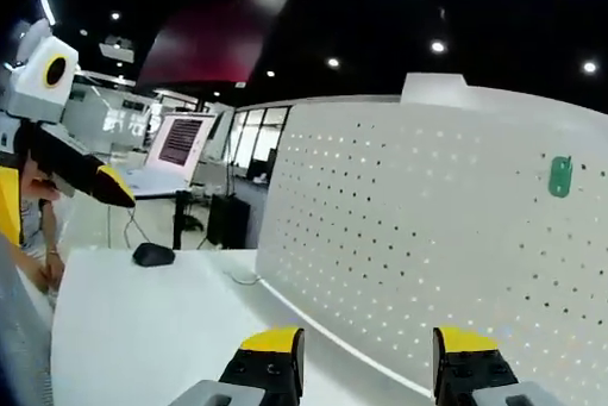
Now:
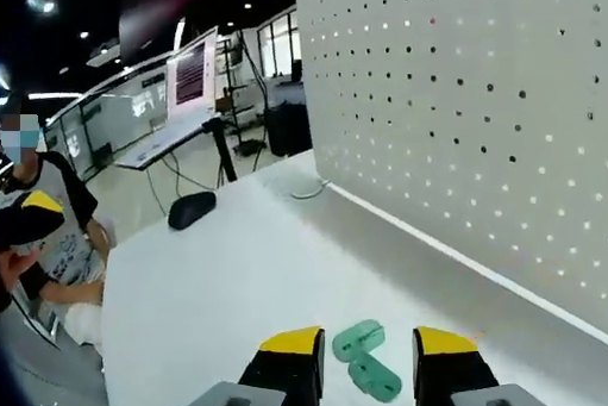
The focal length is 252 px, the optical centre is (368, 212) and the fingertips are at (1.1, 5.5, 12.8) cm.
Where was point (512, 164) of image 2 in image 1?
[414, 303]
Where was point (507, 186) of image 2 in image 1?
[408, 315]
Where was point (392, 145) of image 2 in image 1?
[322, 270]
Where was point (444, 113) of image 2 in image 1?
[367, 261]
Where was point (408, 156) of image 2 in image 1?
[332, 280]
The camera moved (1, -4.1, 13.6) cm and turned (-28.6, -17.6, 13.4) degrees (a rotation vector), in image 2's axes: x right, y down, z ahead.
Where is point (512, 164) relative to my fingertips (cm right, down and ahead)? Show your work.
Match in image 1: (414, 303)
Lens distortion: too large to triangulate
Depth: about 17.0 cm
Right of the camera: about 11.2 cm
Down from the camera: about -3.7 cm
From the fingertips = (right, down, depth) - fingertips = (11.2, -3.7, 17.0) - (1.1, 5.5, 12.8) = (10.1, -9.2, 4.2) cm
Between the fingers? no
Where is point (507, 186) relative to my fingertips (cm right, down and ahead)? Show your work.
Match in image 1: (408, 315)
Lens distortion: too large to triangulate
Depth: about 18.1 cm
Right of the camera: about 11.3 cm
Down from the camera: about -2.1 cm
From the fingertips = (right, down, depth) - fingertips = (11.3, -2.1, 18.1) - (1.1, 5.5, 12.8) = (10.2, -7.6, 5.3) cm
Between the fingers? no
